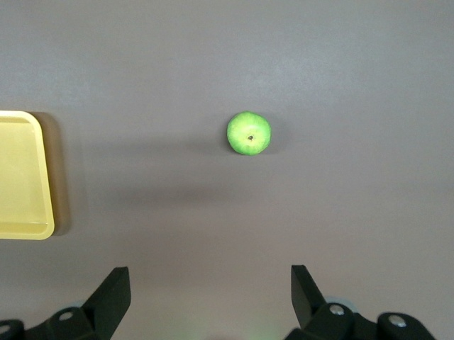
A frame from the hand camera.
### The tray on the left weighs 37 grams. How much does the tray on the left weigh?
37 grams

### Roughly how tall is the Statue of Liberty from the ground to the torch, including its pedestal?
It is about 93 metres tall.

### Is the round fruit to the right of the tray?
Yes, it is.

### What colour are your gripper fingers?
My gripper fingers are black.

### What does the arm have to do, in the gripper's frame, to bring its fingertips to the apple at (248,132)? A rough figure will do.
5 cm to the right, 9 cm up and 31 cm forward.

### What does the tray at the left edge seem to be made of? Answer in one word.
Plastic

